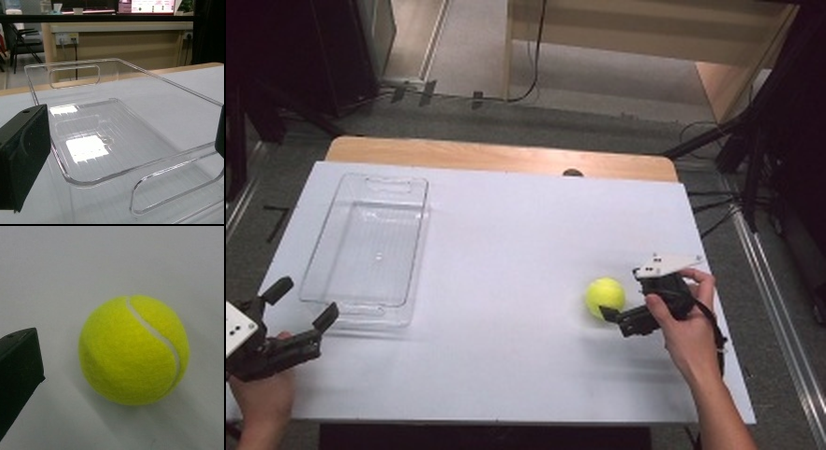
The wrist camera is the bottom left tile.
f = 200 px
[request] How broad is the tennis ball seen at [134, 349]?
[reply] 61 mm
[request] From the camera, how far is the tennis ball seen at [134, 349]?
[reply] 97 mm
